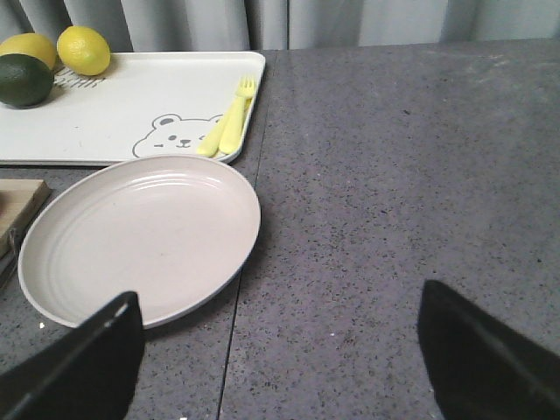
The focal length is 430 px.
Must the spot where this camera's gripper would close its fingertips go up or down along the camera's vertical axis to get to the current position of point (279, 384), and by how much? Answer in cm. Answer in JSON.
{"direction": "down", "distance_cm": 8.9}

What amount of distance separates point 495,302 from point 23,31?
0.769m

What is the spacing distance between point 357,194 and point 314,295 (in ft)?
0.408

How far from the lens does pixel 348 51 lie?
0.658 metres

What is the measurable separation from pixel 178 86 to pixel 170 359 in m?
0.407

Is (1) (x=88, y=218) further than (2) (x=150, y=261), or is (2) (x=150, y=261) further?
(1) (x=88, y=218)

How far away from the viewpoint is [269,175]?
0.449 meters

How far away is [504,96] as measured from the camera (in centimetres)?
53.0

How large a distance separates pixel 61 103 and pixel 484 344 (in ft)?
2.038

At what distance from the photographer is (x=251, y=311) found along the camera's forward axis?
0.327 metres

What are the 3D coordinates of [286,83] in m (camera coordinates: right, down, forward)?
(0.013, -0.160, 0.595)

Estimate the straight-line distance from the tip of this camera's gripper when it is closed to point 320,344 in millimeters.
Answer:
200

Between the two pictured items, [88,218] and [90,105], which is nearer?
[88,218]

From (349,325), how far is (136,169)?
266 mm

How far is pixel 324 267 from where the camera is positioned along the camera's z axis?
1.158ft

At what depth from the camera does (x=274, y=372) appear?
0.290 meters

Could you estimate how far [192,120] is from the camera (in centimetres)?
53.3

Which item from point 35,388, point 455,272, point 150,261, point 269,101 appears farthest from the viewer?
point 269,101

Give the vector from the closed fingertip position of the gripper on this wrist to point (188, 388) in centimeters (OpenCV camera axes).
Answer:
(-6.2, 9.2, 17.0)

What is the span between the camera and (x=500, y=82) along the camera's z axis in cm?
55.6

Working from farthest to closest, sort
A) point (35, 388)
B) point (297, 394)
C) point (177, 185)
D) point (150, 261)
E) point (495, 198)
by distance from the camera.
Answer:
point (177, 185) → point (495, 198) → point (150, 261) → point (297, 394) → point (35, 388)

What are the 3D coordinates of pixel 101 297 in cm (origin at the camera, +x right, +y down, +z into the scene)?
(-14.0, 7.8, 34.7)

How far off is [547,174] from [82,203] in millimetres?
447

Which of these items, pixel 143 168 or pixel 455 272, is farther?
pixel 143 168

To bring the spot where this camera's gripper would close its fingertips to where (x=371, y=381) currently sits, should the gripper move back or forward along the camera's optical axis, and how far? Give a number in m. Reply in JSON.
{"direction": "forward", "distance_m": 0.165}

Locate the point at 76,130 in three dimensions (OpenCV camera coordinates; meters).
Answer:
(-0.246, -0.085, 0.532)

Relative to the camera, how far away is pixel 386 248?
1.192ft
